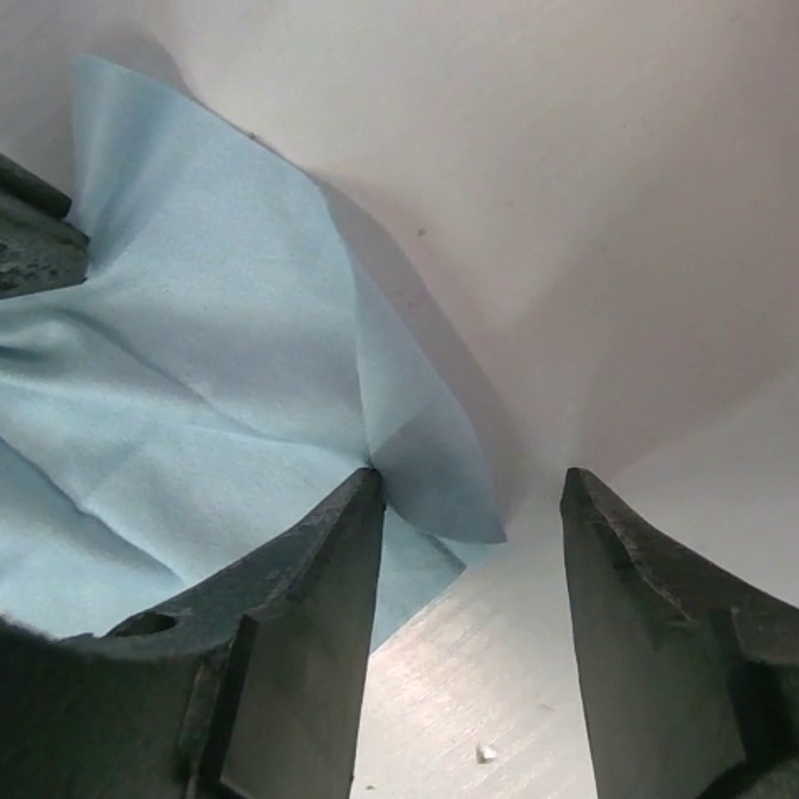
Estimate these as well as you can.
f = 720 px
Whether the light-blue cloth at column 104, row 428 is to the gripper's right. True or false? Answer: False
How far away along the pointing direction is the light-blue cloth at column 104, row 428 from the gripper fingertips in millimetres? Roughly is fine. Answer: 10
